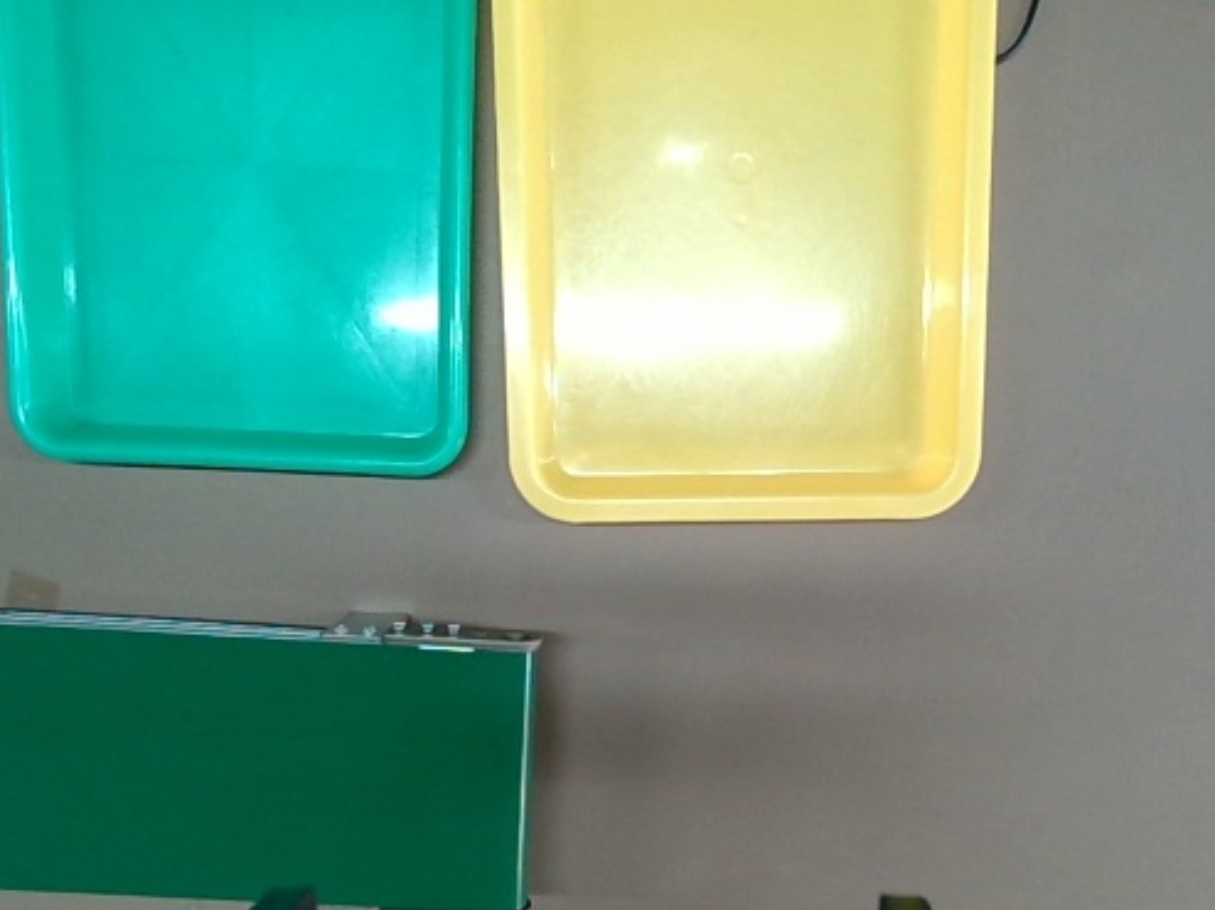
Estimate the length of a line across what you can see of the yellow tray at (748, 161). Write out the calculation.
Actual size ≈ 26.1 cm
Opposite edges: (505, 249), (985, 249)
Size in pixels = 985 - 505 = 480 px
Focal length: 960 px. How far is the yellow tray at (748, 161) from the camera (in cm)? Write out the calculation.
Depth = focal length × actual size / size in pixels = 960 × 26.1 / 480 = 52.2 cm
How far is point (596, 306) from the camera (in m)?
0.54
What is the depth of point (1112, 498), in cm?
56.7
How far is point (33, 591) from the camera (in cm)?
56.3
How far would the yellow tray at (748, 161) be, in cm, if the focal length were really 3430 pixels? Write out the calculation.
Depth = focal length × actual size / size in pixels = 3430 × 26.1 / 480 = 186.5 cm
